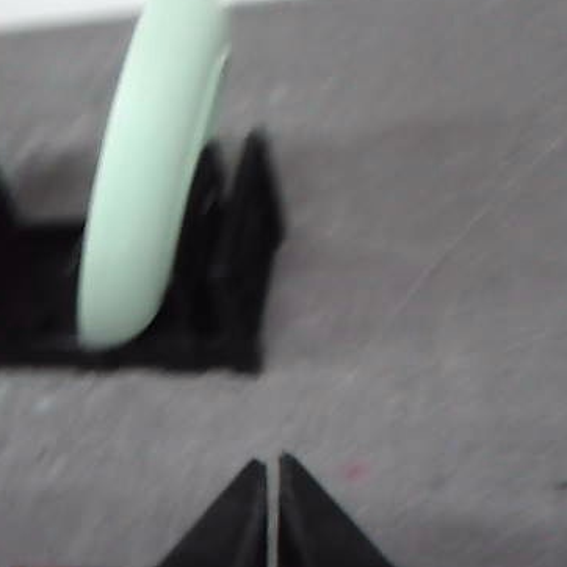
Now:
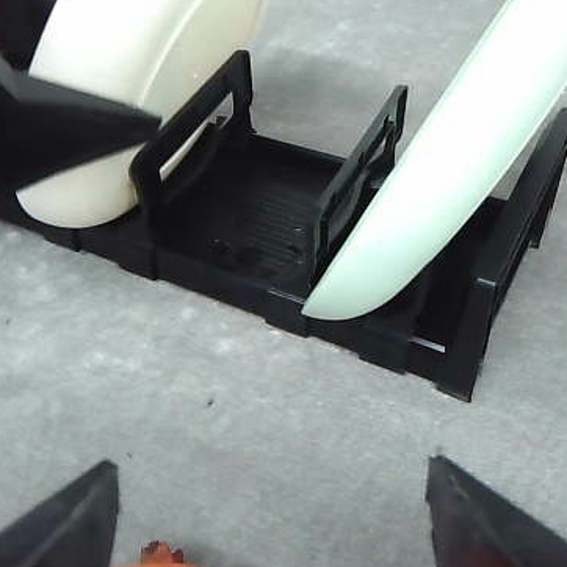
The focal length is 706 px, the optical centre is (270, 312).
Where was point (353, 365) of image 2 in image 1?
[161, 380]
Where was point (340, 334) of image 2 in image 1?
[142, 358]
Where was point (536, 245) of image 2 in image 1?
[280, 242]
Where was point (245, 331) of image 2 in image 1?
[60, 386]
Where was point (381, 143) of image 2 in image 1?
hidden
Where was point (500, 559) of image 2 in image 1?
on the gripper
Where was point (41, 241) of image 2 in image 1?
out of view
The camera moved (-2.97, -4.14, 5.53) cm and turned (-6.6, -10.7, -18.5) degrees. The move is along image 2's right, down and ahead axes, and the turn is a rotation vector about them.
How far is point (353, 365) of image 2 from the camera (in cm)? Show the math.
Match in image 1: (161, 380)
Lens distortion: small
Corrected for the turn = (161, 380) rotated by (6.6, 10.7, 18.5) degrees = (289, 283)
Parallax in y = 283 - 365 = -82 px
Pixels from centre = 283 - 312 = -29 px
Depth = (focal length * move down - pixels from centre * move ahead) / parallax = (706 * (-4.14) - (-29) * 5.53) / (-82) = (-2922.84 - (-160.37)) / (-82) = -2762.47 / (-82) = 33.7 cm
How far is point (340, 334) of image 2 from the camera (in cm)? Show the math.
Match in image 1: (142, 358)
Lens distortion: small
Corrected for the turn = (142, 358) rotated by (6.6, 10.7, 18.5) degrees = (278, 256)
Parallax in y = 256 - 334 = -78 px
Pixels from centre = 256 - 312 = -56 px
Depth = (focal length * move down - pixels from centre * move ahead) / parallax = (706 * (-4.14) - (-56) * 5.53) / (-78) = (-2922.84 - (-309.68)) / (-78) = -2613.16 / (-78) = 33.5 cm
